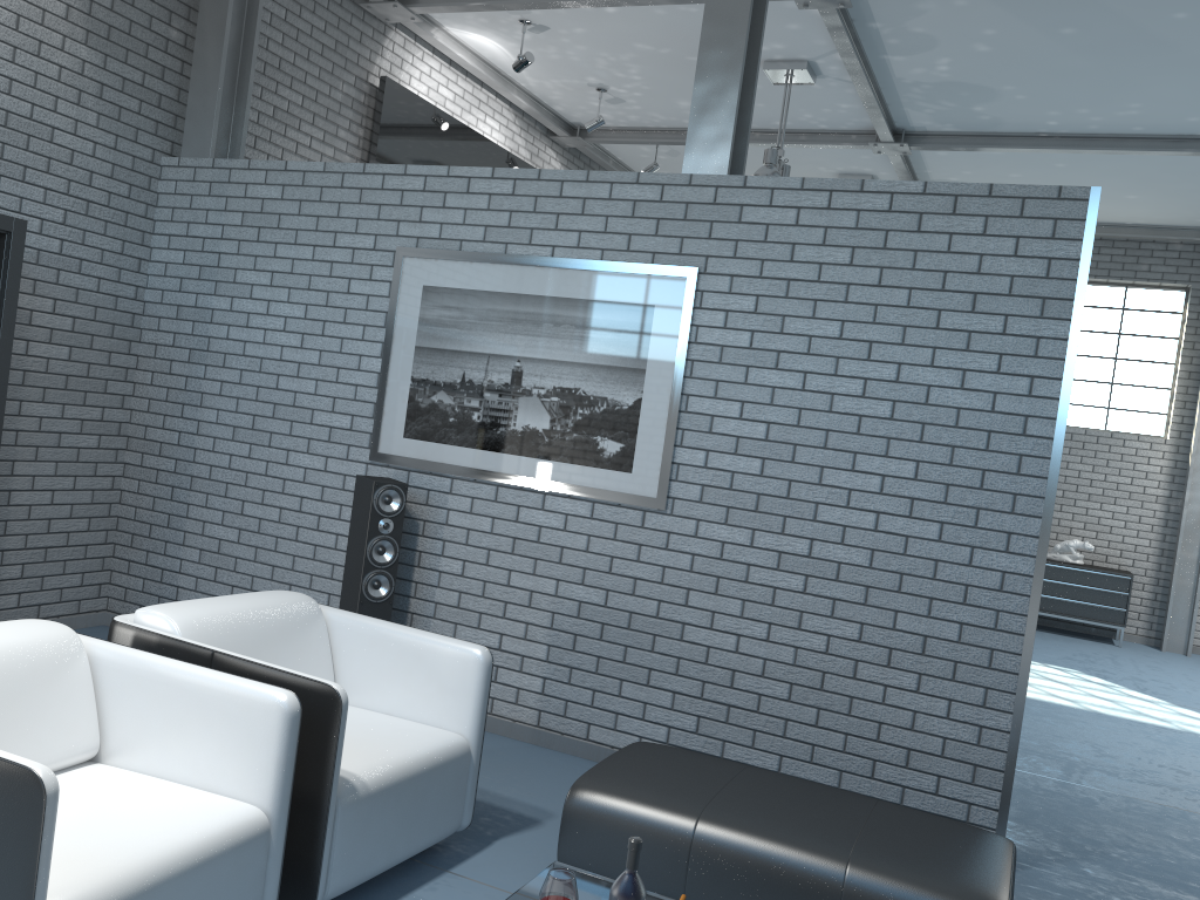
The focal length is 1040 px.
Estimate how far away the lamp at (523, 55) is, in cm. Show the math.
Edge pixels: (528, 19), (519, 72)
Physical span ≈ 36.3 cm
Span in pixels = √((528 − 519)² + (72 − 19)²) = 54 px
Depth = focal length × physical span / span in pixels = 1040 × 36.3 / 54 = 699.1 cm
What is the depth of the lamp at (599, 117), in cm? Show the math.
Edge pixels: (603, 86), (588, 134)
Physical span ≈ 38.9 cm
Span in pixels = √((603 − 588)² + (134 − 86)²) = 50 px
Depth = focal length × physical span / span in pixels = 1040 × 38.9 / 50 = 809.1 cm
